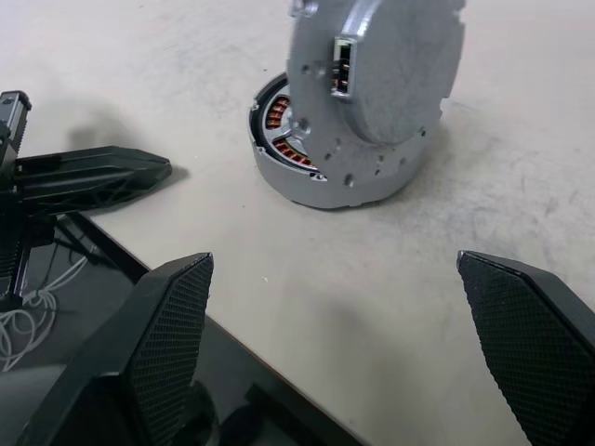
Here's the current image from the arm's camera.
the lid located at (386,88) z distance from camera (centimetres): 12
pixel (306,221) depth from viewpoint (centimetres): 18
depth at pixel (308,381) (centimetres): 14
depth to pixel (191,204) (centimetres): 20
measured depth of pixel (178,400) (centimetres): 7
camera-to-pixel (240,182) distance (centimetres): 20
